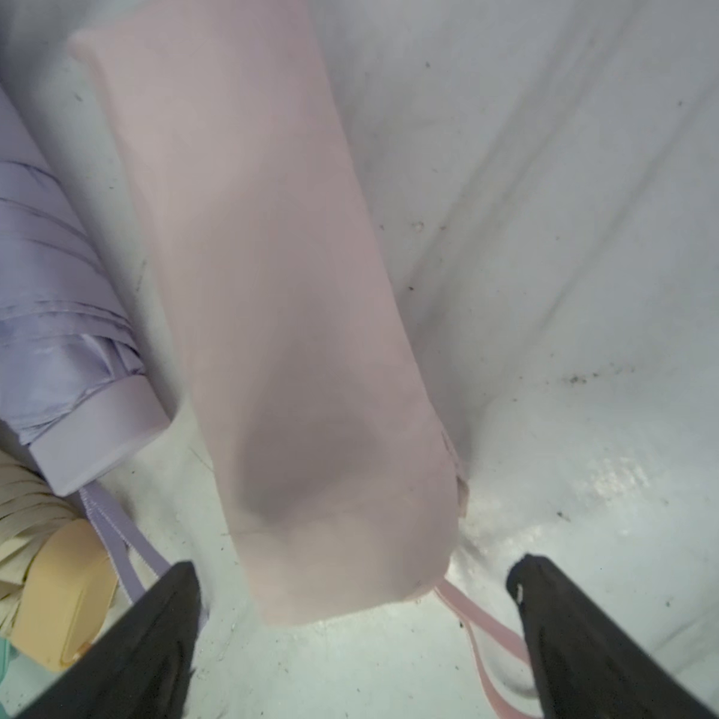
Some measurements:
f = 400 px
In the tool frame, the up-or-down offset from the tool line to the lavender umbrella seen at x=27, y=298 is four centimetres up.
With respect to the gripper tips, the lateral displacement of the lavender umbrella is twelve centimetres to the left.
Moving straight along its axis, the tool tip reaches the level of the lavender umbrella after seven centimetres.
